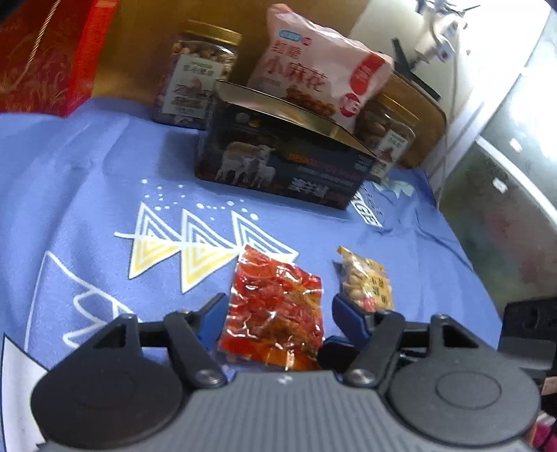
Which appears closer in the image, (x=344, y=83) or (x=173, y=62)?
(x=173, y=62)

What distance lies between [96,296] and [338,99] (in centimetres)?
40.3

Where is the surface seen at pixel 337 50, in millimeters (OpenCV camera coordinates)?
(81, -291, 318)

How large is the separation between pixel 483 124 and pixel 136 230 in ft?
2.480

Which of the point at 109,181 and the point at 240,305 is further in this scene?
the point at 109,181

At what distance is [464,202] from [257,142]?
0.582 metres

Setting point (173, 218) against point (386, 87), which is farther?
point (386, 87)

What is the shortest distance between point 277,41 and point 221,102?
0.205 meters

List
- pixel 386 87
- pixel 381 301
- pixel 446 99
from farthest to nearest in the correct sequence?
1. pixel 446 99
2. pixel 386 87
3. pixel 381 301

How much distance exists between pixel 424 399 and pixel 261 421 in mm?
37

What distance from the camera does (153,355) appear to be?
0.112 m

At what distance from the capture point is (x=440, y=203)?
1.995 ft

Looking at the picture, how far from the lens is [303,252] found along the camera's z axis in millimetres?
231

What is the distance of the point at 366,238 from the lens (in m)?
0.298

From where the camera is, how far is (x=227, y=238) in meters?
0.202

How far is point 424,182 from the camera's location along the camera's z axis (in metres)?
0.590

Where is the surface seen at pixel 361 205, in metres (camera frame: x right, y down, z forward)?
(0.116, -0.051, 0.377)

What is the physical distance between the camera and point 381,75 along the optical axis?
1.220ft

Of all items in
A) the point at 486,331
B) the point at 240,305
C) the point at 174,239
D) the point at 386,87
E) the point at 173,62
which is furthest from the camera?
the point at 386,87

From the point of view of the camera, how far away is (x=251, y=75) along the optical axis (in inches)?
13.70

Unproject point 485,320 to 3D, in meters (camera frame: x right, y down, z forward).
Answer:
(0.326, 0.134, 0.313)

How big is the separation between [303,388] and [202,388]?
0.025 m

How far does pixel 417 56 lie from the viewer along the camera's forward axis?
39.1cm
